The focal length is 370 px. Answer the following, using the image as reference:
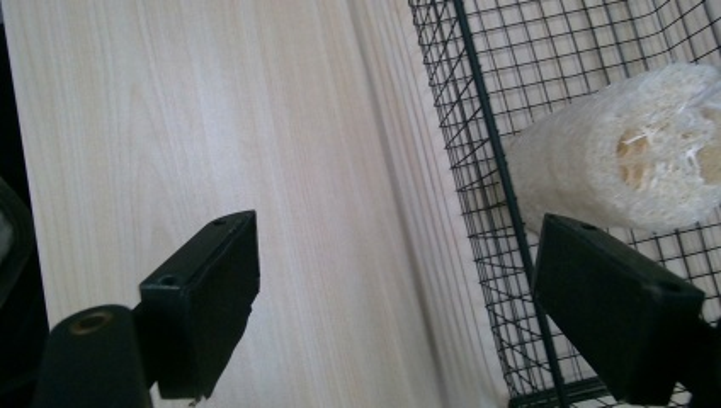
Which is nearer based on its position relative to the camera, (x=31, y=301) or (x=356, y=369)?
(x=356, y=369)

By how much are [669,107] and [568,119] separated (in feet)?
0.106

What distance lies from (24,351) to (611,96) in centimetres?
43.1

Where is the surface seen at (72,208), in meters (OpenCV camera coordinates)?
(-0.169, 0.003, 0.216)

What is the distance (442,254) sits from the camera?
213 millimetres

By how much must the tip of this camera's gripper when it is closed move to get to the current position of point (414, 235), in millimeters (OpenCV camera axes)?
(22, 12, 102)

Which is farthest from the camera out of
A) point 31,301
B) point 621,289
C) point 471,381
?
point 31,301

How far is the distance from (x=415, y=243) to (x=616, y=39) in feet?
0.577

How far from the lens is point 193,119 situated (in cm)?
22.1

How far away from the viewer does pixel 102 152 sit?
0.718ft

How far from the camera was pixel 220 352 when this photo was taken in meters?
0.074

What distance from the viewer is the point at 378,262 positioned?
213mm

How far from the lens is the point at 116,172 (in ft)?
0.714

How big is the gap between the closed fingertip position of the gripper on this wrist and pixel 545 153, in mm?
93

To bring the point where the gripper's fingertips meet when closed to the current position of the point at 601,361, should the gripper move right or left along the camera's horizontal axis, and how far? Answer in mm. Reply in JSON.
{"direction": "right", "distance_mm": 39}

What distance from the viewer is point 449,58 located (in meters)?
0.223

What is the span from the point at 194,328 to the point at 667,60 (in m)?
0.289

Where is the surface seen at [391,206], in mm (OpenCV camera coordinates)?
(19, 2, 216)

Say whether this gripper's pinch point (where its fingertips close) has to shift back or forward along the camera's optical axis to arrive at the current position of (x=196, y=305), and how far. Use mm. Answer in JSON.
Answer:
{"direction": "back", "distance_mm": 48}

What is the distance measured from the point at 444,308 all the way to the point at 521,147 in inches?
3.85

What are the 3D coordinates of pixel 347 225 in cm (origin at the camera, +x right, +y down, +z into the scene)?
(-0.7, 1.3, 21.5)

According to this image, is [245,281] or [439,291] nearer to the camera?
[245,281]

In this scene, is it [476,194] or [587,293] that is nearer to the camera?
[587,293]

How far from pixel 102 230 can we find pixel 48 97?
89mm

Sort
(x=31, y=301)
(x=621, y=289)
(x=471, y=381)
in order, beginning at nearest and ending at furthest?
(x=621, y=289) < (x=471, y=381) < (x=31, y=301)

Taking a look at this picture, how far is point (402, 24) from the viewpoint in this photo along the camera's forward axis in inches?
8.91

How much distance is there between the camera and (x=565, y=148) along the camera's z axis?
148 millimetres
